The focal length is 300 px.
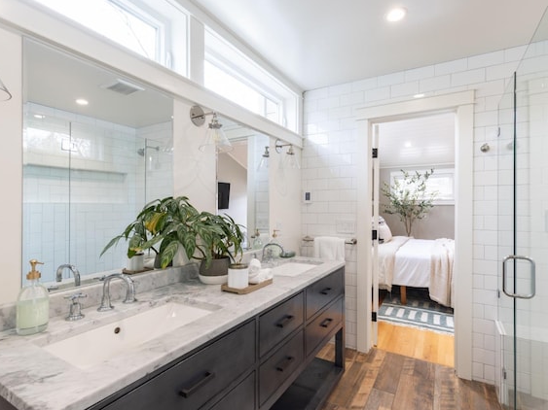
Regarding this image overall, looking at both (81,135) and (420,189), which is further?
(420,189)

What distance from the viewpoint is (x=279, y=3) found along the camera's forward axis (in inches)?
68.1

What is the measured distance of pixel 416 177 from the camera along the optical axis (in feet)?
19.8

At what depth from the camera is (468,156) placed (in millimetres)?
2288

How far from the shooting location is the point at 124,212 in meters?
1.48

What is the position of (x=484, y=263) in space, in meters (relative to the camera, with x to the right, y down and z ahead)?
(1.64, 0.46, 2.25)

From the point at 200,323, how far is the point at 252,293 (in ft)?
1.36

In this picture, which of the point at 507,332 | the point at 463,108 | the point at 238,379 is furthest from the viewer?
the point at 463,108

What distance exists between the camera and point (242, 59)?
2277 mm

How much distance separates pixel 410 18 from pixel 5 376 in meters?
2.48

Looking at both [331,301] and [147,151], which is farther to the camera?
[331,301]

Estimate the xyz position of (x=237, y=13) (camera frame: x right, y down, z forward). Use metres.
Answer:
(-0.22, -1.18, 1.84)

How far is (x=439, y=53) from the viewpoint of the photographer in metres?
2.29

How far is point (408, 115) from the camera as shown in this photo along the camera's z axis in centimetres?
256

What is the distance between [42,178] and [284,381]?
140 centimetres

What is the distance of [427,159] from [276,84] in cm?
421

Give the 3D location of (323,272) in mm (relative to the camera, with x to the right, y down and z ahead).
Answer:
(331, 449, 1954)

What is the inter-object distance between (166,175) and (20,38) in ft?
2.57

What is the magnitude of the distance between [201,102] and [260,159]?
2.45 feet

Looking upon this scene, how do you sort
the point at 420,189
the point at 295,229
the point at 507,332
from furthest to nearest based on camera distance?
the point at 420,189, the point at 295,229, the point at 507,332

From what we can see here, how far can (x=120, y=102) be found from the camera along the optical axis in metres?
1.45

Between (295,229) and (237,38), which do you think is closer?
(237,38)

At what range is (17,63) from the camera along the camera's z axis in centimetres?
111
